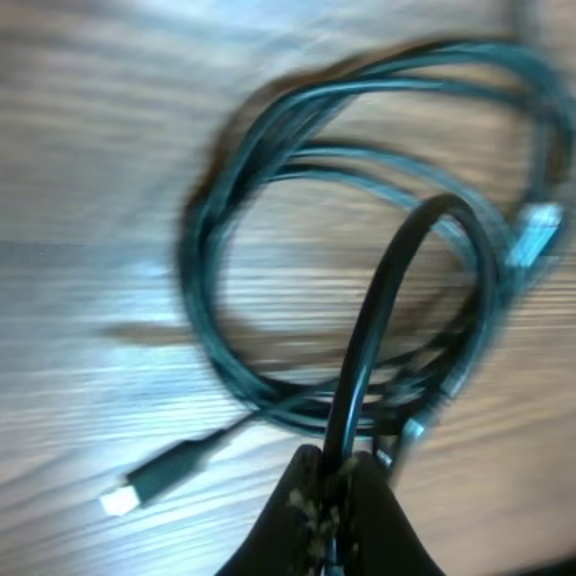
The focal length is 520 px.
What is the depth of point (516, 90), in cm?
18.6
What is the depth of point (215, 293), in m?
0.187
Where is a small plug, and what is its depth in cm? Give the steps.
Pixel: (178, 461)
Opposite edges: (106, 509), (226, 430)
Size in the image = √((226 − 106)² + (509 − 430)²) = 144 px
True size ≈ 6.4 cm
Depth = focal length × true size / size in the image = 520 × 6.4 / 144 = 23.1 cm
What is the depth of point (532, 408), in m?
0.300
